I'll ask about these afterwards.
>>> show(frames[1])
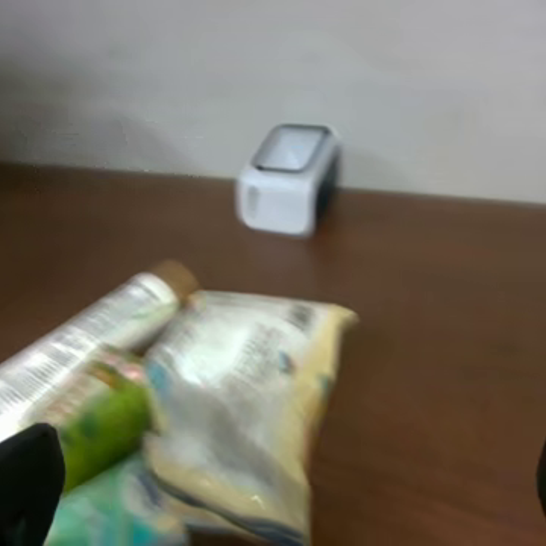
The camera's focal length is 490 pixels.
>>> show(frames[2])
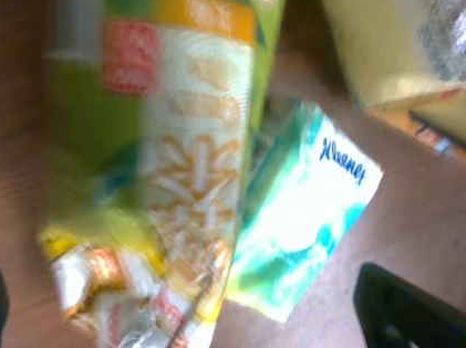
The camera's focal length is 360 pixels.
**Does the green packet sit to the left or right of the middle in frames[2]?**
right

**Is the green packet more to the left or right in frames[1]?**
left

